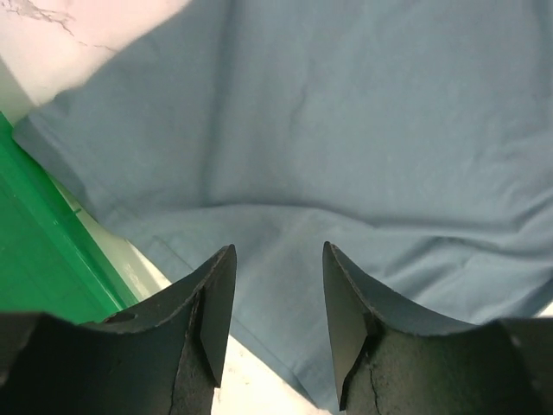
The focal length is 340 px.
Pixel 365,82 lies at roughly 29.9 centimetres from the camera.
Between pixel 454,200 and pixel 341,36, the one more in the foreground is pixel 341,36.
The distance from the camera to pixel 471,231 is 35.5 centimetres.
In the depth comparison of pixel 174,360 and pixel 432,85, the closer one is pixel 174,360.
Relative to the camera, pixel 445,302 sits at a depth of 37.3 centimetres.
